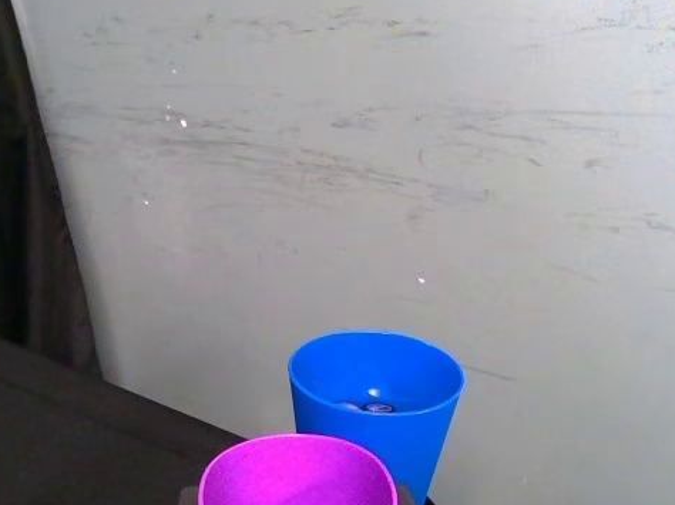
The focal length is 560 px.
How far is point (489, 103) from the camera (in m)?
0.486
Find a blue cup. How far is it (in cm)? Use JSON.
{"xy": [379, 390], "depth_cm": 24.0}
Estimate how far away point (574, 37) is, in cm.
43.2
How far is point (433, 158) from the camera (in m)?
0.534
